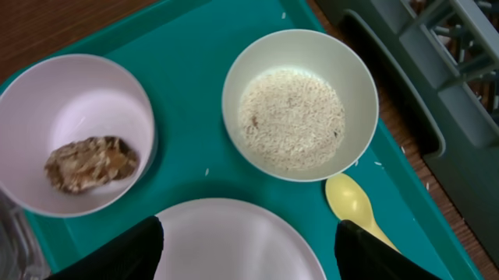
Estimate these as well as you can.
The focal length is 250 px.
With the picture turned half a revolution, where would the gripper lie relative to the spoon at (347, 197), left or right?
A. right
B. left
A
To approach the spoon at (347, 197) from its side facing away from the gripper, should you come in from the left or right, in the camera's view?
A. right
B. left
A
